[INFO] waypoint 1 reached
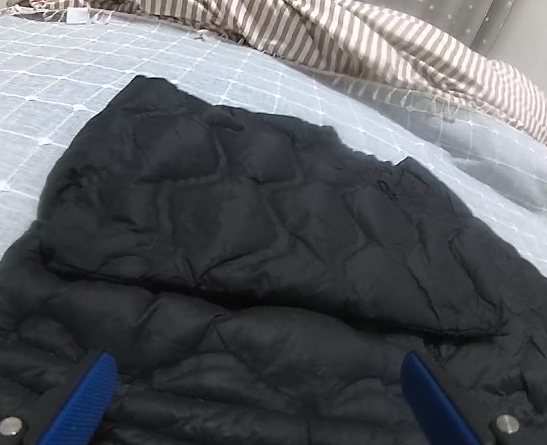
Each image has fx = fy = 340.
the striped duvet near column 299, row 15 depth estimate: 63.4 cm
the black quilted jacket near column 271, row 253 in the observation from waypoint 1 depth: 19.2 cm
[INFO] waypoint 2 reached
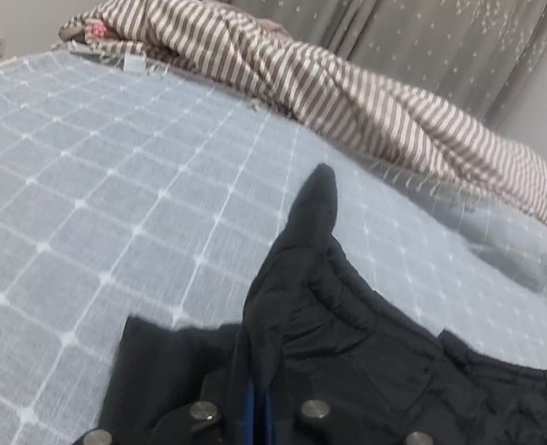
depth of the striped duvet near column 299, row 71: 75.4 cm
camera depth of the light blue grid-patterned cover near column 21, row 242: 25.3 cm
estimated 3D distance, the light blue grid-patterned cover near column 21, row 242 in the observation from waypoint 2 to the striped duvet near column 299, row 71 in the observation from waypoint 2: 68.9 cm
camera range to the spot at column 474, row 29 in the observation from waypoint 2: 168.1 cm
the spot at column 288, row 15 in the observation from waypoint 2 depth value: 187.1 cm
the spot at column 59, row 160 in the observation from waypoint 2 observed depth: 35.9 cm
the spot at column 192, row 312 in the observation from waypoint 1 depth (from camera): 15.9 cm
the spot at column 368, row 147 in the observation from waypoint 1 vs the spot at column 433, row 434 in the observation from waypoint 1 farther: The spot at column 368, row 147 in the observation from waypoint 1
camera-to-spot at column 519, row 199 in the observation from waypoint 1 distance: 71.4 cm
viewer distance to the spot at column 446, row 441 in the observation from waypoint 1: 6.9 cm
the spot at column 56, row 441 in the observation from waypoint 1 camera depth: 5.7 cm
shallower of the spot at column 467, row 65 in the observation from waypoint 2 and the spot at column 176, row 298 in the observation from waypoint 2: The spot at column 176, row 298 in the observation from waypoint 2
